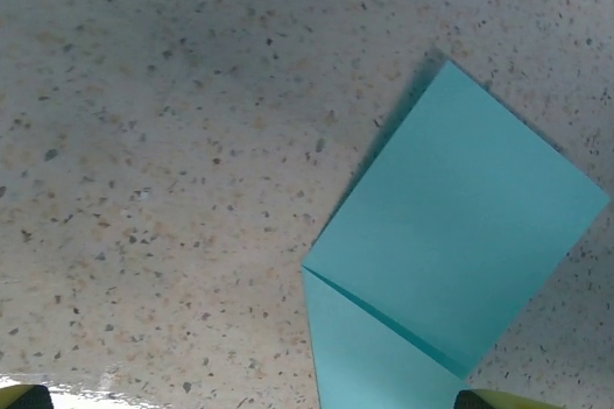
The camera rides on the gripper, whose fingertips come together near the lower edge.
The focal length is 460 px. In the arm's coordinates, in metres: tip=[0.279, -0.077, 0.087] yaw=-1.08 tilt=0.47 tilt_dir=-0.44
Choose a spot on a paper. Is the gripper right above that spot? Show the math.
Paper: at (467, 212)
Where the gripper would land: (171, 297)
Error right in the image: about 0.135 m
Error up in the image: about 0.024 m
Image right, in the arm's axes = (cos(yaw), sin(yaw)) = (cos(-1.08), sin(-1.08)) = (0.471, -0.882)
Image up, in the arm's axes = (-sin(yaw), cos(yaw)) = (0.882, 0.471)
Move = error right * image right + error up * image up = 0.135 * (0.471, -0.882) + 0.024 * (0.882, 0.471) = (0.085, -0.108) m
Target = tip + move = (0.279, -0.077) + (0.085, -0.108) = (0.364, -0.185) m
Length of the move = sqrt(0.085^2 + (-0.108)^2) = 0.137 m
Lined up (within 0.02 m)? 0.137 >= 0.02, so no
